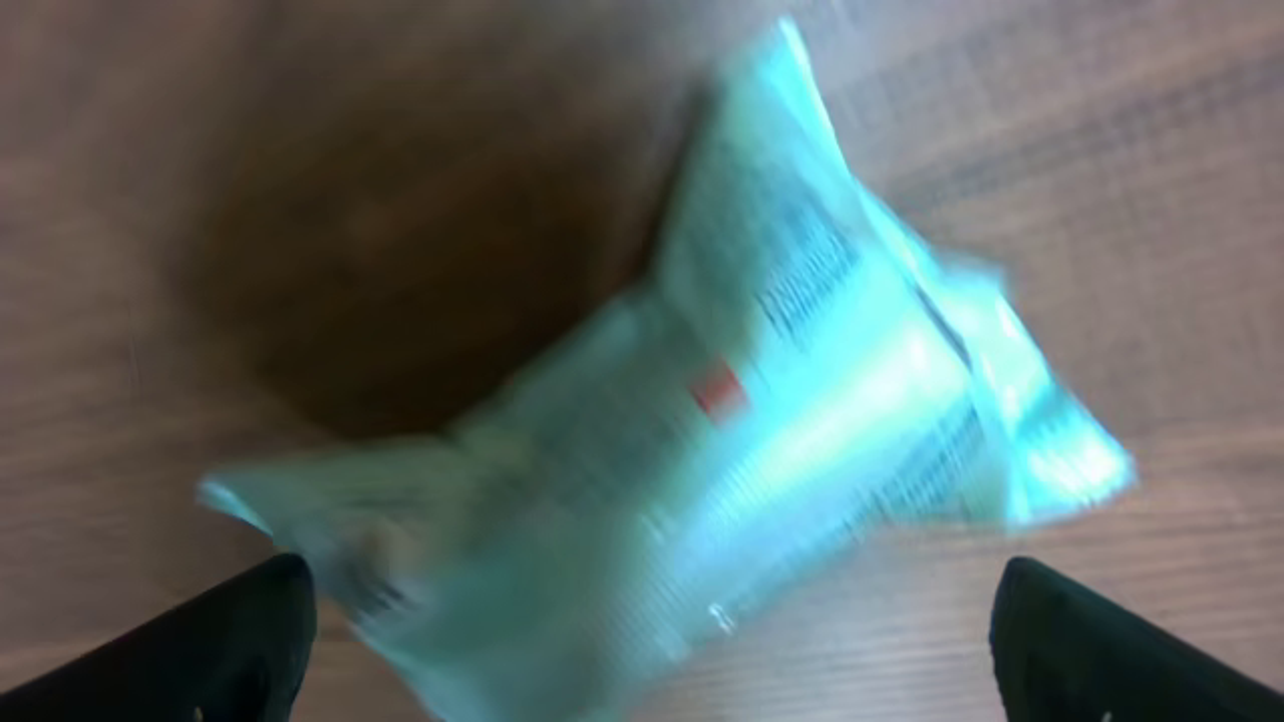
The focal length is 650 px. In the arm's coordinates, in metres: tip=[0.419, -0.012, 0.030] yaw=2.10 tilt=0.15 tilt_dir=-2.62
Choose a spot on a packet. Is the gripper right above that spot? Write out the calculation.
Packet: pixel (805, 398)
Going straight down, the gripper lands at: (639, 594)
Gap right in the image ≈ 0.024 m
Gap up in the image ≈ 0.029 m
Image right, in the arm's axes = (cos(yaw), sin(yaw)) = (cos(2.10), sin(2.10)) = (-0.505, 0.863)
Image up, in the arm's axes = (-sin(yaw), cos(yaw)) = (-0.863, -0.505)
Move = gap right × image right + gap up × image up = 0.024 × (-0.505, 0.863) + 0.029 × (-0.863, -0.505) = (-0.037, 0.006) m
Goal = tip + move = (0.419, -0.012) + (-0.037, 0.006) = (0.382, -0.006) m
Distance to move = √((-0.037)² + 0.006²) = 0.037 m
Lined up (within 0.02 m)? 0.037 ≥ 0.02, so no
